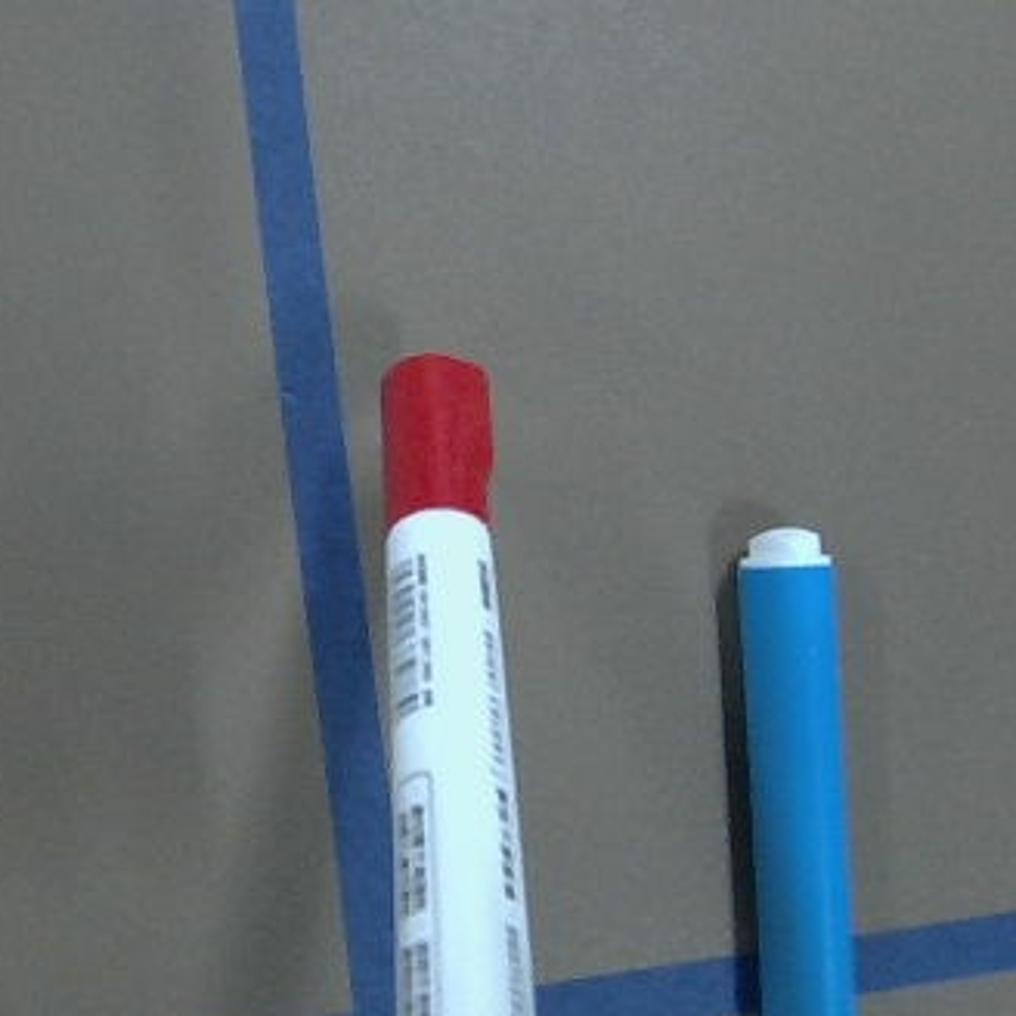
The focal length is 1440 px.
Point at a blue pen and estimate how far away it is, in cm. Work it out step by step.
Position in the image: (785, 571)
Opposite edges: (757, 886), (847, 881)
Size in the image = sqrt((847 - 757)**2 + (886 - 881)**2) = 90 px
Real size ~ 1.4 cm
Distance from the camera = focal length * real size / size in the image = 1440 * 1.4 / 90 = 22.4 cm
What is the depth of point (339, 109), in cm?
24.3
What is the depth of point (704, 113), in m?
0.252
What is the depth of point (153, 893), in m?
0.231
